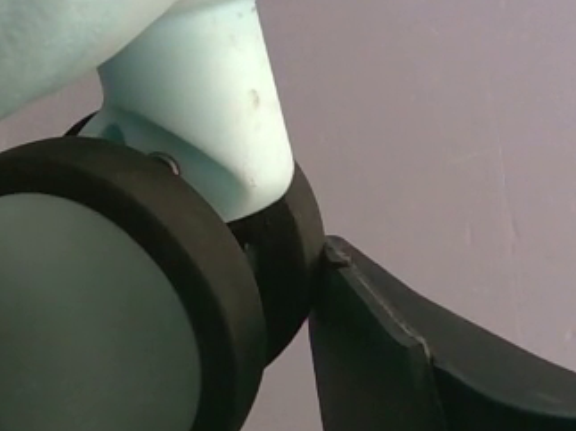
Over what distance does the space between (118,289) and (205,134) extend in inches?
0.90

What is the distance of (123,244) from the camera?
3.56 inches

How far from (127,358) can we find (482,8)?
197mm

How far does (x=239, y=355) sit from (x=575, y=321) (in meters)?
0.19

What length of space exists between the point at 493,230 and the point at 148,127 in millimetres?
184

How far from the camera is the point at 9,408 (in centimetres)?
10.2

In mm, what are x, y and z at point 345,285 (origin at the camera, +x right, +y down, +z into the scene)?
(7, 9, 99)

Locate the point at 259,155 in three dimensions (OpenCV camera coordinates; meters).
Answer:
(-0.004, -0.008, 0.104)

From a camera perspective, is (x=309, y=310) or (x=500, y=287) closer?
(x=309, y=310)

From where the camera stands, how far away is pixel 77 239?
0.300 feet

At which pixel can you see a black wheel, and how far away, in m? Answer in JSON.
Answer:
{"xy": [84, 316], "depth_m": 0.095}

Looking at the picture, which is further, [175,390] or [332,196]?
[332,196]

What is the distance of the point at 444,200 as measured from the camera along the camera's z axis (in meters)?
0.27

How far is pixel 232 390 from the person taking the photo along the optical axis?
0.310ft

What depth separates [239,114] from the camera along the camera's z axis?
0.328 ft

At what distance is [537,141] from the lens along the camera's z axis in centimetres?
25.5

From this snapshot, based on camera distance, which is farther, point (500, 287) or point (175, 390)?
point (500, 287)

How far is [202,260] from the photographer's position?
9.0 centimetres
